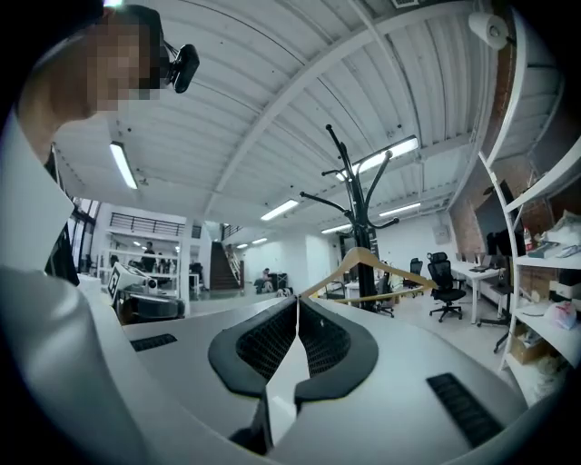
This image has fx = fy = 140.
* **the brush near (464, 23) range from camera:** No brush in view.
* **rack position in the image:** (357, 210)
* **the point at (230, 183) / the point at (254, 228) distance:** 8.2 feet.
